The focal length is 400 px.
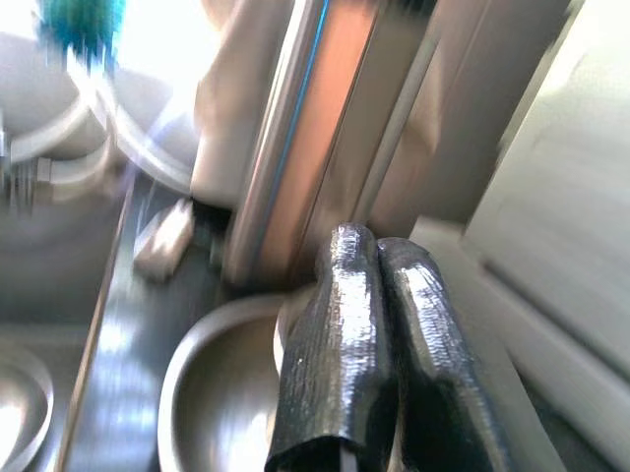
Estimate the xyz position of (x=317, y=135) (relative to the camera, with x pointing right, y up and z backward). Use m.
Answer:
(0.000, 0.076, -0.304)

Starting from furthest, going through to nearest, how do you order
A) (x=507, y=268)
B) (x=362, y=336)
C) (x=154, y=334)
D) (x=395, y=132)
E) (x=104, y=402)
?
(x=507, y=268) > (x=395, y=132) > (x=154, y=334) > (x=104, y=402) > (x=362, y=336)

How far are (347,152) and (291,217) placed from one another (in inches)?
2.79

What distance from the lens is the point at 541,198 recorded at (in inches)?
16.68

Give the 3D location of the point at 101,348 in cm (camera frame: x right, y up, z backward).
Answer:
(-13.1, -7.0, -23.7)

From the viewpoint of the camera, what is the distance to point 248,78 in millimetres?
369

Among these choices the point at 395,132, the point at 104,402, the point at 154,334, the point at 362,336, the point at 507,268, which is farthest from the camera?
the point at 507,268

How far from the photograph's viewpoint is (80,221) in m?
0.448

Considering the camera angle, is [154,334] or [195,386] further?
[154,334]

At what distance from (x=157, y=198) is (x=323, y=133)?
0.747 ft

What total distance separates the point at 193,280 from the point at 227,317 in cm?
8.9

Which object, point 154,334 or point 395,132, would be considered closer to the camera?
point 154,334

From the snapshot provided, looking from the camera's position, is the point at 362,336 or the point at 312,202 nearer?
the point at 362,336

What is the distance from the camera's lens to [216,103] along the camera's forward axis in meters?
0.377

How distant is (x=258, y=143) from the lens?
1.059 ft

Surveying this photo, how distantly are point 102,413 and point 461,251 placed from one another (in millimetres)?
443

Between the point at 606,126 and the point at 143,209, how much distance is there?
46.4 cm

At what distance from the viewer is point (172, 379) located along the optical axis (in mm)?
192

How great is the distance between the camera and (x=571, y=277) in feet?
1.254

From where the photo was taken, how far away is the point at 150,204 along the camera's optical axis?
1.380ft

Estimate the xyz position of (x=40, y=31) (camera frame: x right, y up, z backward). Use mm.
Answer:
(-218, 159, -306)

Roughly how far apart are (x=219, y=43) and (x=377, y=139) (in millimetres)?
174

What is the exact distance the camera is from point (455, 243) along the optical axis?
530 millimetres
